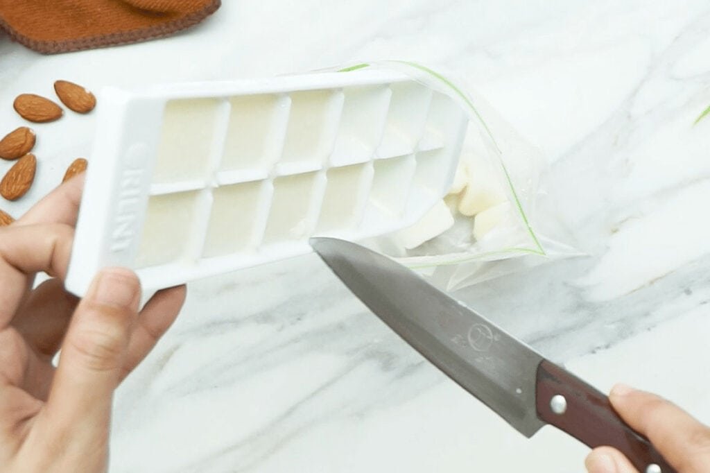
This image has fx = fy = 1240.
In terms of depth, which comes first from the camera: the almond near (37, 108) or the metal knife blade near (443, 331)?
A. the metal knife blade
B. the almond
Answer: A.
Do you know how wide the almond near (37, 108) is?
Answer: 1.2 centimeters
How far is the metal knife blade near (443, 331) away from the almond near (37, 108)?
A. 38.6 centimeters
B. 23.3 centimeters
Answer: B.
